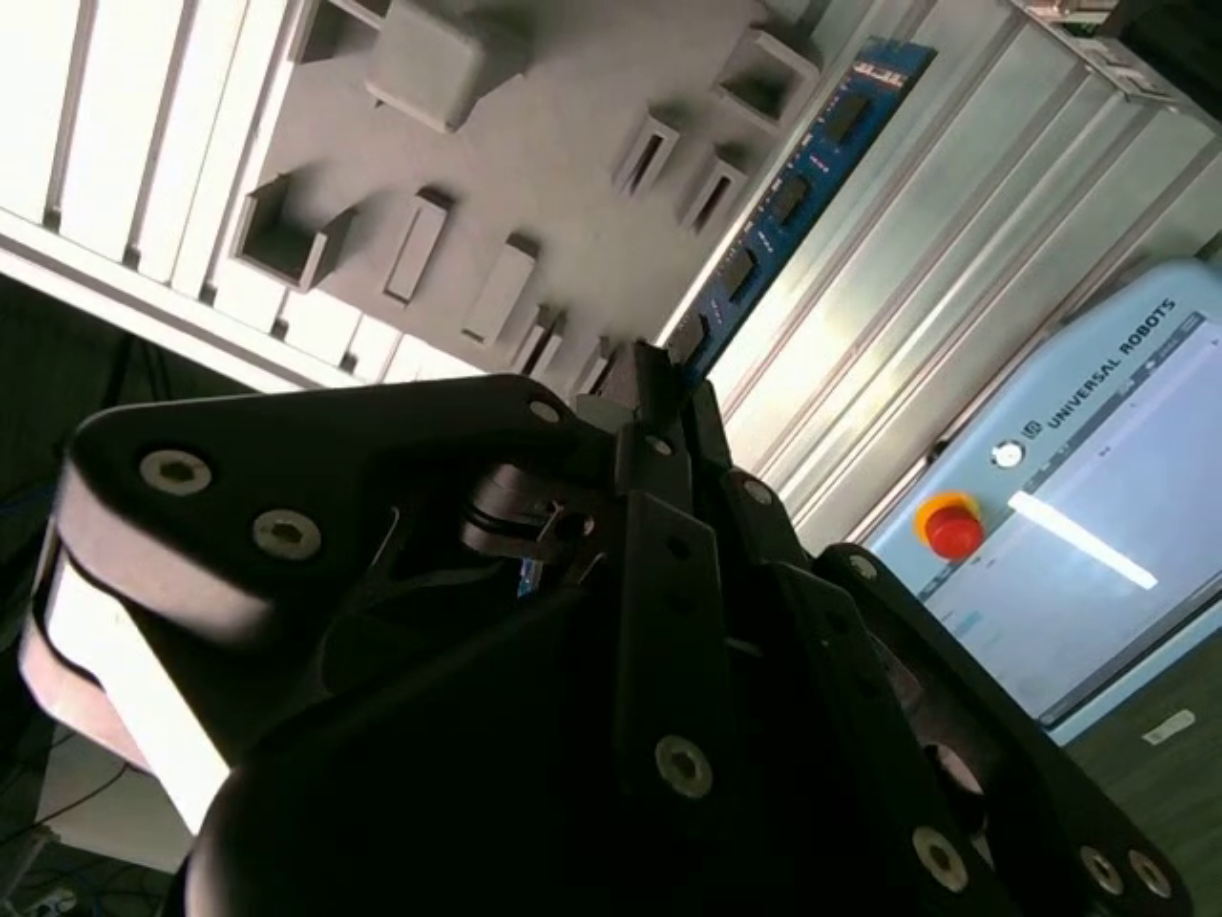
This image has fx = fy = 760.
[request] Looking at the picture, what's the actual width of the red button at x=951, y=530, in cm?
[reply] Around 3.0 cm across.
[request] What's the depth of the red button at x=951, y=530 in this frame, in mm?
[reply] Roughly 407 mm from the viewpoint.
